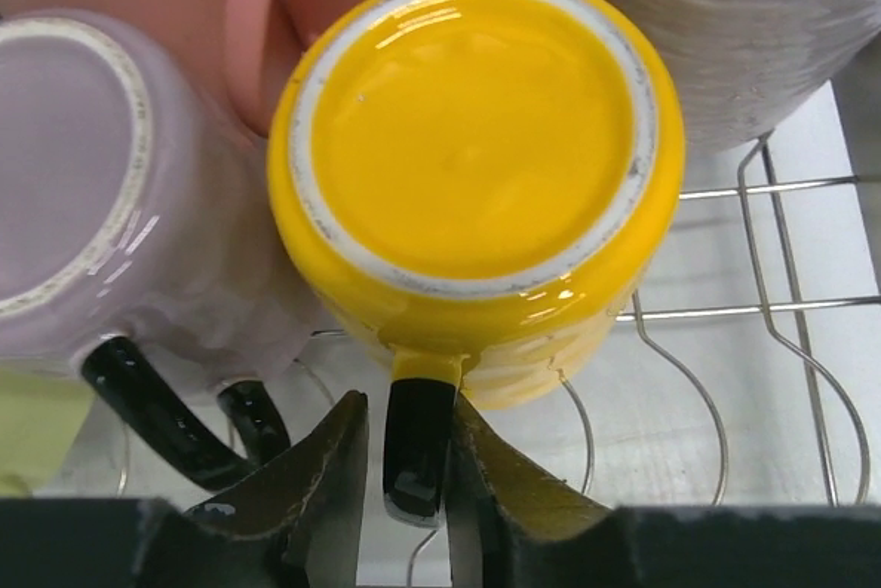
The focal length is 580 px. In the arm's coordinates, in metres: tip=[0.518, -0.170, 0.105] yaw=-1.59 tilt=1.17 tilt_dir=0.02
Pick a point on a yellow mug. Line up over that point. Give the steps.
Yellow mug: pixel (476, 144)
Where the gripper would land: (407, 403)
Offset right in the picture ≈ 0.018 m
Offset up in the picture ≈ 0.042 m
Picture right, in the arm's axes = (cos(yaw), sin(yaw)) = (cos(-1.59), sin(-1.59)) = (-0.019, -1.000)
Picture up, in the arm's axes = (-sin(yaw), cos(yaw)) = (1.000, -0.019)
Move = offset right * picture right + offset up * picture up = 0.018 * (-0.019, -1.000) + 0.042 * (1.000, -0.019) = (0.042, -0.019) m
New position = tip + move = (0.518, -0.170) + (0.042, -0.019) = (0.560, -0.189) m
Distance to move = sqrt(0.042^2 + (-0.019)^2) = 0.046 m
Already lined up (within 0.02 m)? 0.046 >= 0.02, so no
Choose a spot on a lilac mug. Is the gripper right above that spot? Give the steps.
Lilac mug: pixel (107, 251)
Where the gripper would land: (407, 403)
Offset right in the picture ≈ -0.052 m
Offset up in the picture ≈ 0.020 m
Picture right, in the arm's axes = (cos(yaw), sin(yaw)) = (cos(-1.59), sin(-1.59)) = (-0.019, -1.000)
Picture up, in the arm's axes = (-sin(yaw), cos(yaw)) = (1.000, -0.019)
Move = offset right * picture right + offset up * picture up = -0.052 * (-0.019, -1.000) + 0.020 * (1.000, -0.019) = (0.021, 0.052) m
New position = tip + move = (0.518, -0.170) + (0.021, 0.052) = (0.539, -0.118) m
Distance to move = sqrt(0.021^2 + 0.052^2) = 0.056 m
Lined up (within 0.02 m)? 0.056 >= 0.02, so no
